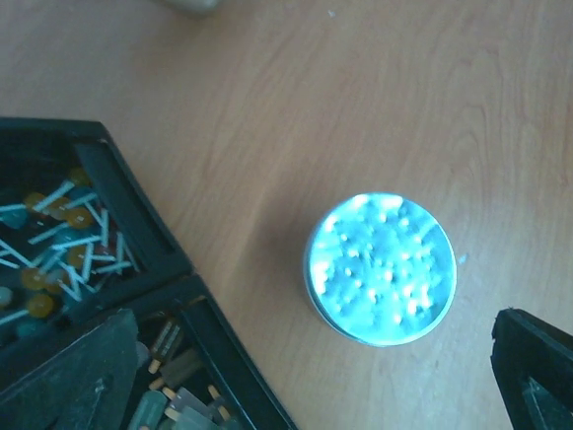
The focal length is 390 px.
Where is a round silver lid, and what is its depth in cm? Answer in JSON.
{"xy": [380, 262], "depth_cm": 21.2}
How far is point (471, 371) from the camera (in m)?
0.264
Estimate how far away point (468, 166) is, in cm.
30.8
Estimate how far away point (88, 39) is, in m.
0.304
